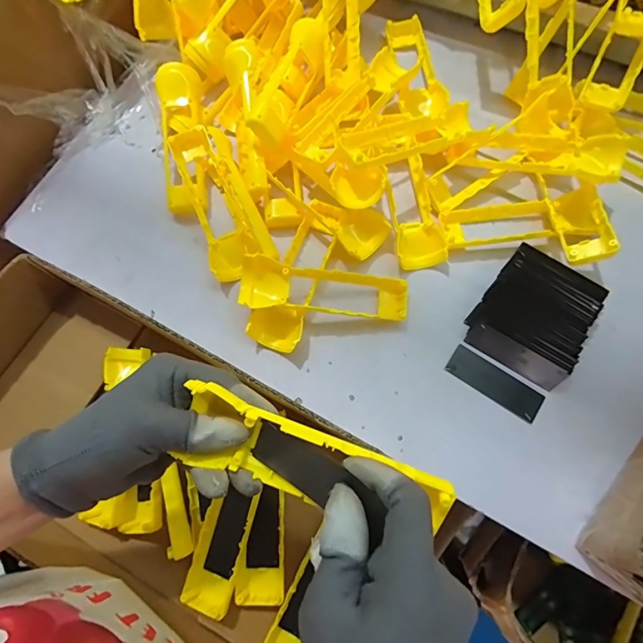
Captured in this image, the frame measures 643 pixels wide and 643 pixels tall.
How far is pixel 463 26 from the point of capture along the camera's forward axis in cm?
49.9

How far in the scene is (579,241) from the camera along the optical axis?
0.39 meters

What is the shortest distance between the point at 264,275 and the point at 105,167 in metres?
0.26

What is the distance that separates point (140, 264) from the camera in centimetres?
43.0

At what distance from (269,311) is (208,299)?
0.247ft

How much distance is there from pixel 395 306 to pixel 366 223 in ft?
0.30

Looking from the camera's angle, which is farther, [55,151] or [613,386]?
[55,151]

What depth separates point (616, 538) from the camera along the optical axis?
0.30 metres

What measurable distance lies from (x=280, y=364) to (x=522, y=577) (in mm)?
433

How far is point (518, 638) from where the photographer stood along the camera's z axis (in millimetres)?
441

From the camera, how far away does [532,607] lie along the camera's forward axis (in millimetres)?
499

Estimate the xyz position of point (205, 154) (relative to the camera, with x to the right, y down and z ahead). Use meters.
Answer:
(-0.129, -0.186, 0.437)

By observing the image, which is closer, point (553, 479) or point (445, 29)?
point (553, 479)

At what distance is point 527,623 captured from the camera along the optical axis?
49.2cm

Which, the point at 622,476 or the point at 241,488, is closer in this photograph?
the point at 241,488

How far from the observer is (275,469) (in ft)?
0.78

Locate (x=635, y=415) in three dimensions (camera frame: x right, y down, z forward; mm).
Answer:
(299, 89, 374)

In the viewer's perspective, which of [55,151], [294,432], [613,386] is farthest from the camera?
[55,151]

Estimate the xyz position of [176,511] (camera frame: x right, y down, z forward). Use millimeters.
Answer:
(-129, 170, 351)

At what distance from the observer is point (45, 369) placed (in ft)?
1.39

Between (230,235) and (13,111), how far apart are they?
0.27 meters

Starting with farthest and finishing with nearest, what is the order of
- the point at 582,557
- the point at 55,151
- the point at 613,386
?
the point at 55,151 > the point at 613,386 > the point at 582,557

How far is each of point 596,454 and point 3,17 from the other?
2.310 ft
